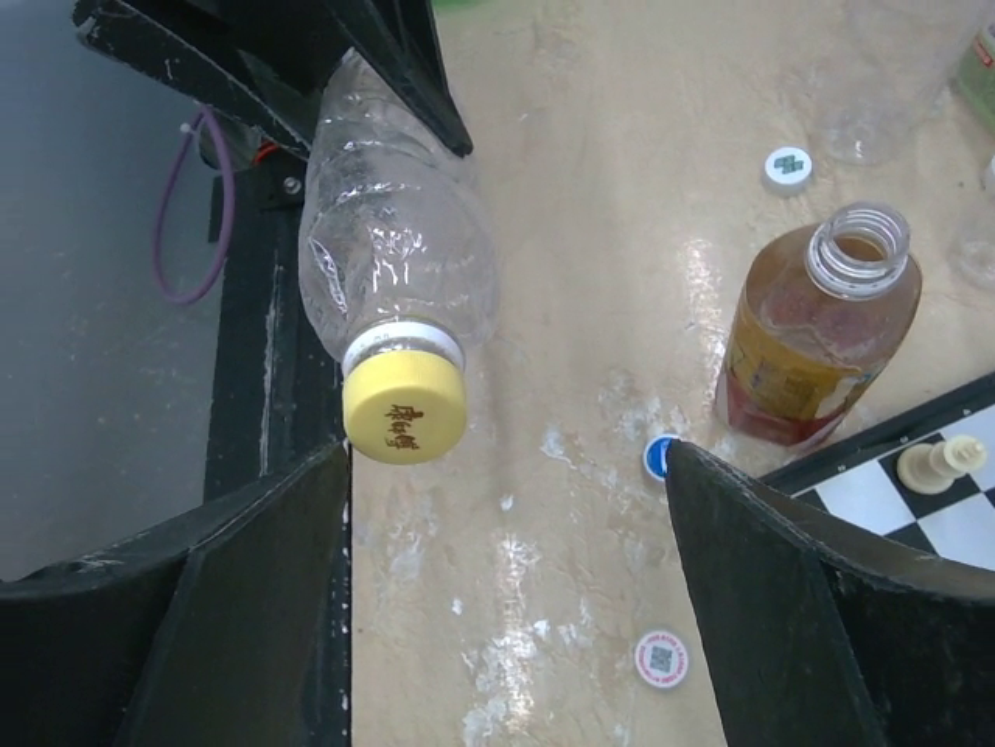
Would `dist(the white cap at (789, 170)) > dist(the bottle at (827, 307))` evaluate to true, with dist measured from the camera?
Yes
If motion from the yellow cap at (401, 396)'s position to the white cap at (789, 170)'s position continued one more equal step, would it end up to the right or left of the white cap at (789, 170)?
Right
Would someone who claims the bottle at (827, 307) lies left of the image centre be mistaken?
Yes
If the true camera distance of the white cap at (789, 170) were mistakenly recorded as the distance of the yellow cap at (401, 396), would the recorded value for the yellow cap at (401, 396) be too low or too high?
Too high
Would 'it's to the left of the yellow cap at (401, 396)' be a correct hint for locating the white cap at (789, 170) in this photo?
No
